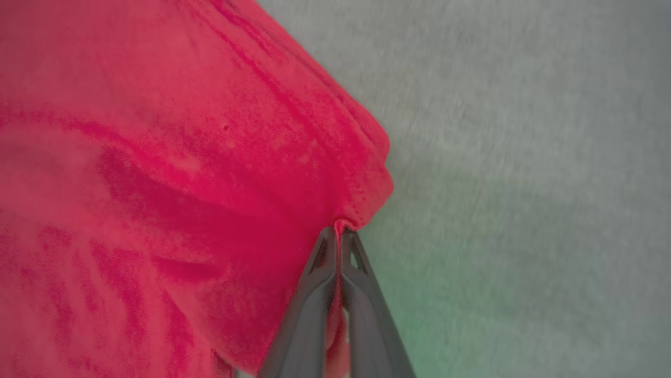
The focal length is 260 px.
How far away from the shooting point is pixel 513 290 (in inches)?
4.71

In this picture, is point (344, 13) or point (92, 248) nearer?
point (92, 248)

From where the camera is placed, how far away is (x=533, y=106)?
12.8cm

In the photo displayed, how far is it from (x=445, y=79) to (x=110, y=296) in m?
0.187

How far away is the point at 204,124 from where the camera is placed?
0.119 m

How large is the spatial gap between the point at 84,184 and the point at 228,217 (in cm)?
6.7

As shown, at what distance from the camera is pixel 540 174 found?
12.4 cm

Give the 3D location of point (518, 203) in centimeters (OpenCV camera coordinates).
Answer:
(8.8, 0.8, 12.3)

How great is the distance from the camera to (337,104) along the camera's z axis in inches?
4.58

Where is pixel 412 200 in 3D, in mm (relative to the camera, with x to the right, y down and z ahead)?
(36, 6, 121)

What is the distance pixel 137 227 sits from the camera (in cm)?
11.2

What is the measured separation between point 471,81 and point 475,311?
111 mm

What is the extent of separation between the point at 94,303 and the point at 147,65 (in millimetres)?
112

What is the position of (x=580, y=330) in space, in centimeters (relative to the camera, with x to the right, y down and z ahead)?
(11.9, 6.9, 12.0)

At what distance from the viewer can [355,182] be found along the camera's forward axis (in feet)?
0.376

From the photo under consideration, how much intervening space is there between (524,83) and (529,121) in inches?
0.80

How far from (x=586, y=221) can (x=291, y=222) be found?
143 millimetres

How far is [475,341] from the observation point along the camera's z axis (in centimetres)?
11.8

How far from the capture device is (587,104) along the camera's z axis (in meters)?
0.130
